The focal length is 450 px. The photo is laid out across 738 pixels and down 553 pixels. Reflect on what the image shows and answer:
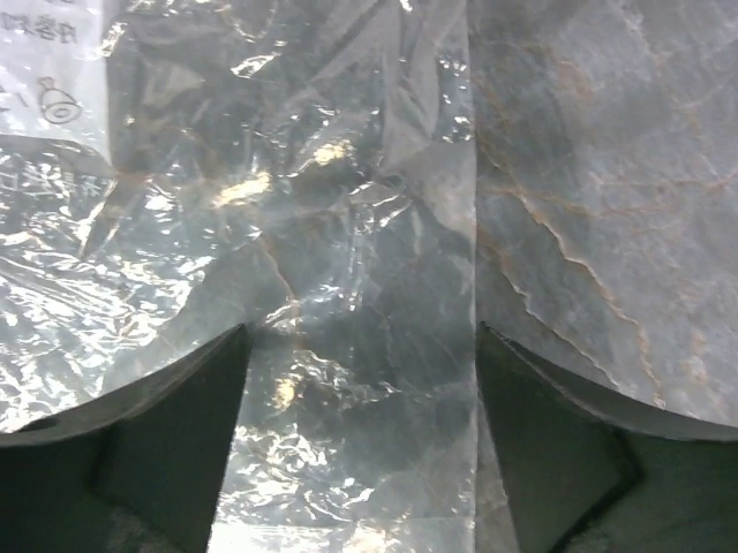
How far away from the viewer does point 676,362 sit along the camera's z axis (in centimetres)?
15.6

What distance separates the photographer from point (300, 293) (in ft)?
0.50

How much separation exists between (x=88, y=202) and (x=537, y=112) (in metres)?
0.15

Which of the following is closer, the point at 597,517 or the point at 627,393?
the point at 597,517

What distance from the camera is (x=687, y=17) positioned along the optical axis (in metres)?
0.14

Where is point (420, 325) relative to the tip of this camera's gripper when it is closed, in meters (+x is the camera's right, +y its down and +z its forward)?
(0.020, -0.004, 0.005)

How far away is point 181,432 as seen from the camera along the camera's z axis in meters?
0.10

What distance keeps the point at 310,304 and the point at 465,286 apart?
2.07 inches

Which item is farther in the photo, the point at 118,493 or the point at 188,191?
the point at 188,191

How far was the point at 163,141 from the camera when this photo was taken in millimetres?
146

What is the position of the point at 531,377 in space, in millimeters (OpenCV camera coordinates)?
(37, 22, 101)

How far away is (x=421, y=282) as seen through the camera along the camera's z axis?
0.15m

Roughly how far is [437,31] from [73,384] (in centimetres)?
17.0

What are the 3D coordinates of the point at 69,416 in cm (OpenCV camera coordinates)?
(-5.3, 2.5, 7.9)

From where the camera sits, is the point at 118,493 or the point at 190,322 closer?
the point at 118,493

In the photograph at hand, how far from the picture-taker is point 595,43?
0.473ft

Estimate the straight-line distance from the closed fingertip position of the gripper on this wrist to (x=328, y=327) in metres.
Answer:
0.01

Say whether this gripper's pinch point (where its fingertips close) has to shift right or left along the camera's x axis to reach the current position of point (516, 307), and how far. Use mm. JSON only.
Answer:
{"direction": "right", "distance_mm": 53}

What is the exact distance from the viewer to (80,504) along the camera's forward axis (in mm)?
62

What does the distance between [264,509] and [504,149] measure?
0.15 meters

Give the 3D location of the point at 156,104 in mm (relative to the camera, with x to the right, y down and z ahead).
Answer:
(-68, -56, 144)

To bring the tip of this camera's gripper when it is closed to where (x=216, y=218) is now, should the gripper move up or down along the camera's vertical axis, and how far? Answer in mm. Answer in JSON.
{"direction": "up", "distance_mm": 40}

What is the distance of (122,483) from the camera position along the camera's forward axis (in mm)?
72

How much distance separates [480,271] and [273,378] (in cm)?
7.9
